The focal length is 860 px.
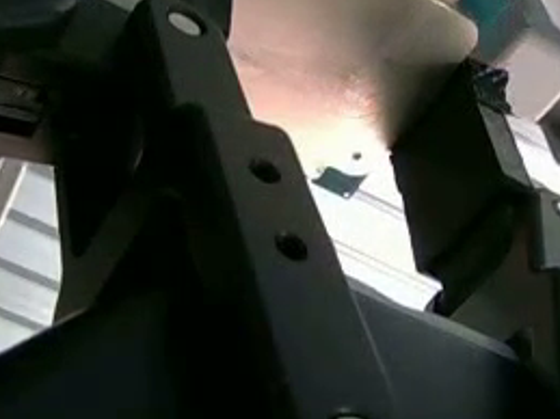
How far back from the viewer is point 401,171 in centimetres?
15.3

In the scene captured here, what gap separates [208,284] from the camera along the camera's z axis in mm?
78

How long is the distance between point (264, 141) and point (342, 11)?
55 millimetres

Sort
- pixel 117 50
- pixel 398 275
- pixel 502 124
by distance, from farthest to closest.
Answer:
1. pixel 398 275
2. pixel 502 124
3. pixel 117 50

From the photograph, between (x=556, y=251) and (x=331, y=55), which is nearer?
(x=556, y=251)

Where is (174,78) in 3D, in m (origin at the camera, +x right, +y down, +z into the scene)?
(-0.012, -0.015, 0.094)

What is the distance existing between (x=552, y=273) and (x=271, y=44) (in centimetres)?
6.2

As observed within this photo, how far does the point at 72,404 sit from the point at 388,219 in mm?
446

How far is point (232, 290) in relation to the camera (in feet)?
0.244

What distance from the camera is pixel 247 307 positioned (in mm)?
72

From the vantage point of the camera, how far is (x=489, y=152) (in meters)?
0.132

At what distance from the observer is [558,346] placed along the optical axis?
0.091 metres

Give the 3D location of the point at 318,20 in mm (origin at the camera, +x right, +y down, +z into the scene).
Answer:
(6, -31, 139)

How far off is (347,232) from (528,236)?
1.305 feet

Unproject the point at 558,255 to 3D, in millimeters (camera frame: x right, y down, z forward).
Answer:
(35, 6, 108)

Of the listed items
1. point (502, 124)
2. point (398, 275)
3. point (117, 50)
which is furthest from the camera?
point (398, 275)

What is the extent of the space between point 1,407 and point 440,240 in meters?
0.085

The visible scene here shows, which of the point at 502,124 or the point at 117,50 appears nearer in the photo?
the point at 117,50

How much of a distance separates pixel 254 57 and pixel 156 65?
4.8 centimetres

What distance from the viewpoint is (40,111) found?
4.08 inches

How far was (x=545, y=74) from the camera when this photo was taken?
27.4 centimetres

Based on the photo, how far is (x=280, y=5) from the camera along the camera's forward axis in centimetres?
13.7

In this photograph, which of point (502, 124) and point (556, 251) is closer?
point (556, 251)
